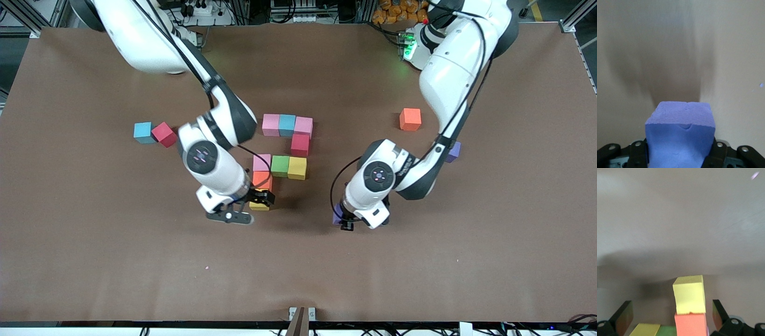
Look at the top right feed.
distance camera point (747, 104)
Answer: 7.9 inches
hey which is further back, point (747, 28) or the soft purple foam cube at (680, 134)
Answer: point (747, 28)
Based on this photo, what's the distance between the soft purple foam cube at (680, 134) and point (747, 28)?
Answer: 6.3 inches
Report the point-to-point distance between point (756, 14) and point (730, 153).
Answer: 6.8 inches
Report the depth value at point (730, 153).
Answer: 4.2 inches
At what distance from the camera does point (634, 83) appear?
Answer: 7.7 inches
